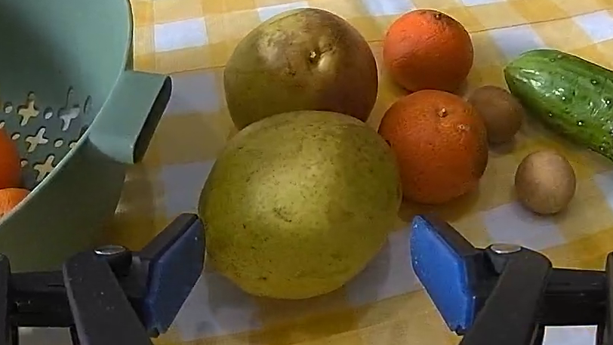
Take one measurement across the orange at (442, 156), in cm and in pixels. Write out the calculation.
Actual size ≈ 4.5 cm
Opposite edges: (417, 91), (458, 196)
Apparent size = √((458 − 417)² + (196 − 91)²) = 113 px
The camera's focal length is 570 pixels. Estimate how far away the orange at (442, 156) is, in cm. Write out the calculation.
Depth = focal length × actual size ÷ apparent size = 570 × 4.5 ÷ 113 = 22.7 cm
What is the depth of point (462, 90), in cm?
28.0
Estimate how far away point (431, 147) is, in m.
0.209
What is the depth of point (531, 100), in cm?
24.8
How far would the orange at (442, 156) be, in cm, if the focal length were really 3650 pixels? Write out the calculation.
Depth = focal length × actual size ÷ apparent size = 3650 × 4.5 ÷ 113 = 145.4 cm
